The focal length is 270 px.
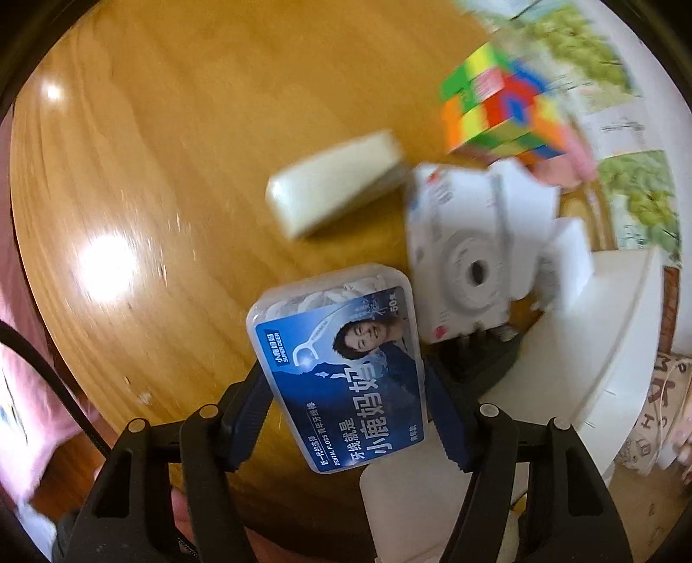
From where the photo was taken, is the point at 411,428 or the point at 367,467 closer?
the point at 411,428

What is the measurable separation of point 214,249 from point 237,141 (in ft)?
0.19

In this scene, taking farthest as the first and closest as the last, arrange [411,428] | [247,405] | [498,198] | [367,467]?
1. [367,467]
2. [498,198]
3. [411,428]
4. [247,405]

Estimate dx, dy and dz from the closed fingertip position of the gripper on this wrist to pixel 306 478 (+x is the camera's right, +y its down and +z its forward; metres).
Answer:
(-0.027, 0.093, 0.016)

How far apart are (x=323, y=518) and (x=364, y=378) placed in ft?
0.53

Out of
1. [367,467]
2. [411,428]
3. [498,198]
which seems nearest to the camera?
[411,428]

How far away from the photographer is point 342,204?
0.10 metres

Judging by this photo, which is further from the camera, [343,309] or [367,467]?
[367,467]

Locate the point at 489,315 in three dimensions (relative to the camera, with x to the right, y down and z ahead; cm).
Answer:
(8.0, 1.5, 13.3)

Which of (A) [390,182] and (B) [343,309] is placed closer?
(B) [343,309]

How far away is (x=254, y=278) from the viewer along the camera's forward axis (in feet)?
0.41

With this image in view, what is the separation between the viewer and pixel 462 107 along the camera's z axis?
0.376ft

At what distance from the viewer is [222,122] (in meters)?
0.11

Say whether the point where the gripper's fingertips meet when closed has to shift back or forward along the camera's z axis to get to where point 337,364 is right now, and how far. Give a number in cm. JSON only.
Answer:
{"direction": "back", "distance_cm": 3.5}

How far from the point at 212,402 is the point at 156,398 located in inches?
1.54

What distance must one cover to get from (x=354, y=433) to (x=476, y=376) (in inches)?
2.87

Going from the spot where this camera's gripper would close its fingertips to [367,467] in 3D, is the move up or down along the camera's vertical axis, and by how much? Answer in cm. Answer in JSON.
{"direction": "down", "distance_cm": 8.9}

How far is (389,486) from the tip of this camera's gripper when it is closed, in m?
0.09

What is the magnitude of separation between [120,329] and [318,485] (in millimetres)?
163

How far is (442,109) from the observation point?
0.445ft

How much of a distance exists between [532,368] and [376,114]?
0.18m

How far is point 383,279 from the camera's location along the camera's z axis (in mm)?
92

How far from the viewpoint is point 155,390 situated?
12.0 centimetres

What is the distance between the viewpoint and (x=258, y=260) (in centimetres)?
12.6

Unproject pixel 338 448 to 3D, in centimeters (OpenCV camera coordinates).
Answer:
(-0.4, 7.1, 10.4)

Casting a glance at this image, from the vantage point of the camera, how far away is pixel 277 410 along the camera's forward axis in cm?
13.7

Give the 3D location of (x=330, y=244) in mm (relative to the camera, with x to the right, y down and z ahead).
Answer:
(-8, -23, 132)
